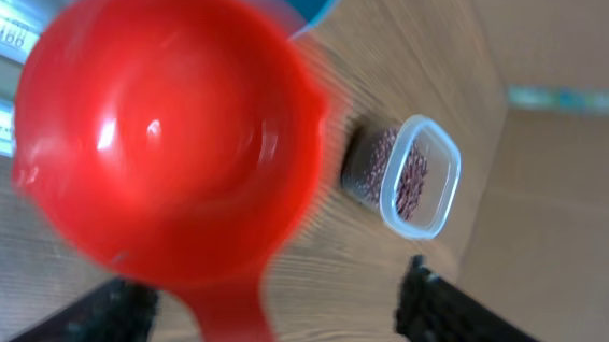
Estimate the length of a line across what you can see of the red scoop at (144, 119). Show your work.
Actual size ≈ 7.0 cm
Endpoints: (24, 66), (313, 194)
Size in the image = sqrt((313 - 24)^2 + (194 - 66)^2) = 316 px
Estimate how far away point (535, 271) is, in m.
0.69
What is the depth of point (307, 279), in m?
0.38
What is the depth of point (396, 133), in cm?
36.2
